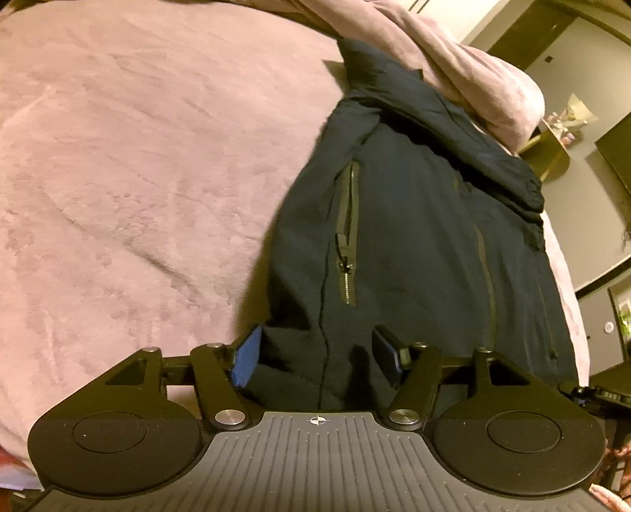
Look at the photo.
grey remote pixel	no grey remote in view
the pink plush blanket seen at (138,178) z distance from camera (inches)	6.9
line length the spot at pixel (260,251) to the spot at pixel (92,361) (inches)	4.9
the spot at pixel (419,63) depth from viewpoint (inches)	24.6
